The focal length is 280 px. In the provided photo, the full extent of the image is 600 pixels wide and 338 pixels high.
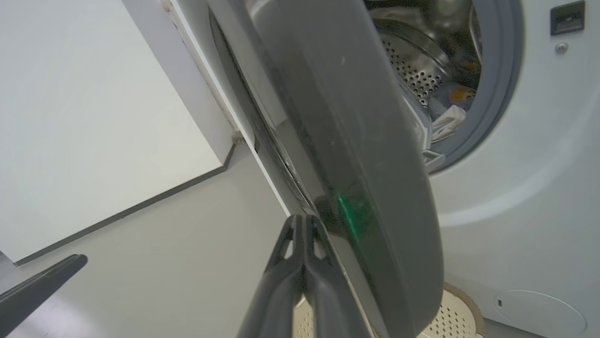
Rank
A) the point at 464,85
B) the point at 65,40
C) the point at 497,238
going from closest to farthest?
the point at 497,238, the point at 464,85, the point at 65,40

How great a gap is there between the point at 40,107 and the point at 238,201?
4.042 feet

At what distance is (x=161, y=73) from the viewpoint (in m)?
1.43

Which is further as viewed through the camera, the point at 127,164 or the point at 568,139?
the point at 127,164

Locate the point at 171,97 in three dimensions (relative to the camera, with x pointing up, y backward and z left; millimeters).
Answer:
(387, -1483, 693)

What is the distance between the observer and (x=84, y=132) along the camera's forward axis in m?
1.50

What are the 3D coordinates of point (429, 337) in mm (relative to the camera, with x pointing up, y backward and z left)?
(-285, -455, -219)

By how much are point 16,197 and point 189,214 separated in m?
1.20

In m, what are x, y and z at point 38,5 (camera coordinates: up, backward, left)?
(0.778, -1.232, 1.240)

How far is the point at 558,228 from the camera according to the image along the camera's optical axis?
27.5cm

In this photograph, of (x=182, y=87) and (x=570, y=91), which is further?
(x=182, y=87)

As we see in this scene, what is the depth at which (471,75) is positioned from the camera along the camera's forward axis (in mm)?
562

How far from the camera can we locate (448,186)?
35.0cm

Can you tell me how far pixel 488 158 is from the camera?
30.0cm

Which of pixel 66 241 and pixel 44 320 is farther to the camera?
pixel 66 241

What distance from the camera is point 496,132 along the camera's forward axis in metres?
0.28

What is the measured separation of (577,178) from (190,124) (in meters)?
1.59

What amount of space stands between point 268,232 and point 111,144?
1.21 meters

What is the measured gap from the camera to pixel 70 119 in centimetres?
146.4

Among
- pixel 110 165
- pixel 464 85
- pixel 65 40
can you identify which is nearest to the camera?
pixel 464 85

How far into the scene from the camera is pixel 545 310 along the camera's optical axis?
0.34m

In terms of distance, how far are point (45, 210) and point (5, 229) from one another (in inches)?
10.08

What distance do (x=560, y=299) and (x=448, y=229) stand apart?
14.8cm
